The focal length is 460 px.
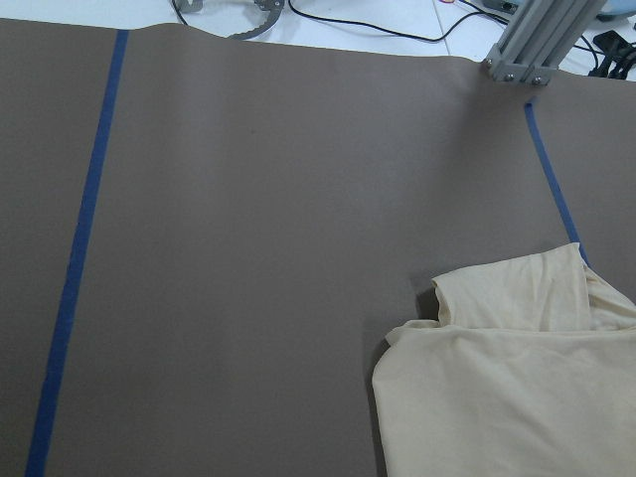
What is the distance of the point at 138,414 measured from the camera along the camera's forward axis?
27.5cm

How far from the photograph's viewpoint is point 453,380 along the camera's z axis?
0.308 metres

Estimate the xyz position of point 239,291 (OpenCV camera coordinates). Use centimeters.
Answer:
(-5.5, 3.5, 32.3)

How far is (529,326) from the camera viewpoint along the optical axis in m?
0.344

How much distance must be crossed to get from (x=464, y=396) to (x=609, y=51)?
25.24 inches

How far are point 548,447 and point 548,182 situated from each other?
0.784ft

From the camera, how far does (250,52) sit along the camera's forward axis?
1.444 ft

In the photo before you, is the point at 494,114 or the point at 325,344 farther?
the point at 494,114

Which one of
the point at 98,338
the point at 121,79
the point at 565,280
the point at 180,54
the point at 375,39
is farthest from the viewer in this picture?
the point at 375,39

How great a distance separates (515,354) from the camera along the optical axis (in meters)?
0.322

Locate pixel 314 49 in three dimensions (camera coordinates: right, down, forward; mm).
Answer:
(-4, -190, 458)

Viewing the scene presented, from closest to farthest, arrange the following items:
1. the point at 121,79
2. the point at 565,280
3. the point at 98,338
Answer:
1. the point at 98,338
2. the point at 565,280
3. the point at 121,79

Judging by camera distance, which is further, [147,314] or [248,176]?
[248,176]

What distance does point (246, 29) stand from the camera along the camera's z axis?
61.4 cm

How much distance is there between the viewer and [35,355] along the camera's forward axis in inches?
11.05

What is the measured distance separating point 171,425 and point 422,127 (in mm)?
325

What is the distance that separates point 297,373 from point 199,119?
22.6 centimetres

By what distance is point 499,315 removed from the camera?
342 mm

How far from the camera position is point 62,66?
1.289 feet

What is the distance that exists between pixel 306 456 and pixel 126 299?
0.153 meters

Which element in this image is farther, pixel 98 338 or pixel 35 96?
pixel 35 96

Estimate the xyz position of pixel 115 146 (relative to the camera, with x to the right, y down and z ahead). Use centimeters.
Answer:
(-16.0, -7.5, 36.4)

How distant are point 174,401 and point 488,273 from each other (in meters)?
0.245
